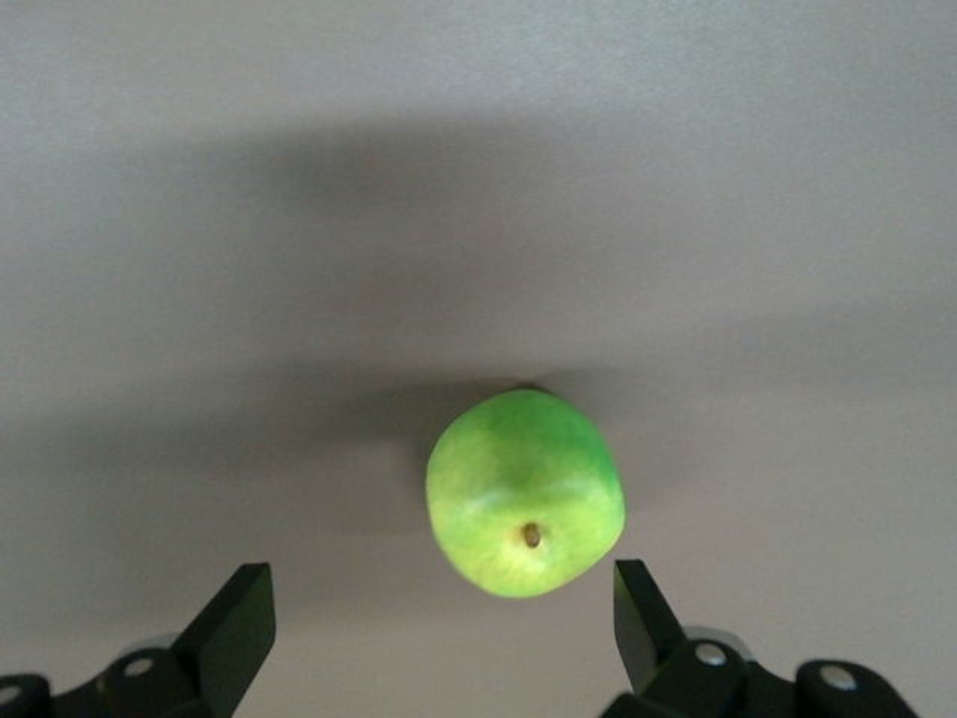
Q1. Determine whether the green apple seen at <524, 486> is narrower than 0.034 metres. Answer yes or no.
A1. no

